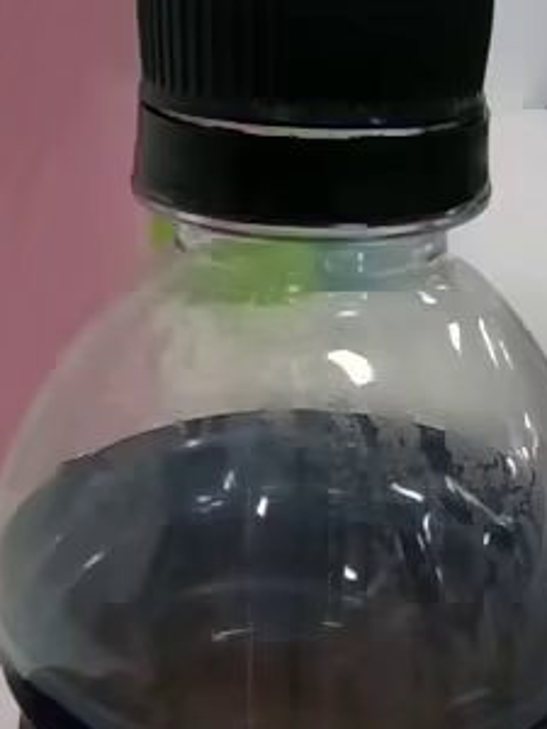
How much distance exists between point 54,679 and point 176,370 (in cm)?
3.2

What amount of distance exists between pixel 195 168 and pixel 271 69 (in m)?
0.01

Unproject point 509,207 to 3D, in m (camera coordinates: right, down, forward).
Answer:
(0.162, -0.107, 0.660)

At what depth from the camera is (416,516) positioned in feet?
0.27

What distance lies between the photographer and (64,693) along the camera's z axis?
89mm

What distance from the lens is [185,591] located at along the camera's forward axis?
0.08 meters

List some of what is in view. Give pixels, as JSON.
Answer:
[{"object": "small clear PET bottle", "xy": [307, 642]}]

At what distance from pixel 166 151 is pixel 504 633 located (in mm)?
51

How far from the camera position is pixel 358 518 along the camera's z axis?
0.08 meters

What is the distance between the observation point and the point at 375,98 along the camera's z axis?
76mm

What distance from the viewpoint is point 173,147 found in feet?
0.27

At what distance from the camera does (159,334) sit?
0.09m

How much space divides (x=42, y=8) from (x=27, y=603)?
0.24 metres

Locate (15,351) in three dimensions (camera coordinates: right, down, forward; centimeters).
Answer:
(-8.7, -0.4, 33.0)

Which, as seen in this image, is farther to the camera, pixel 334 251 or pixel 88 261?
pixel 88 261

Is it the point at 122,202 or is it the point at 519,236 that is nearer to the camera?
the point at 122,202

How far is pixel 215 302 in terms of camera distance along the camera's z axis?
0.287 ft

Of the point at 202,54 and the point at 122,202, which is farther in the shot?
the point at 122,202
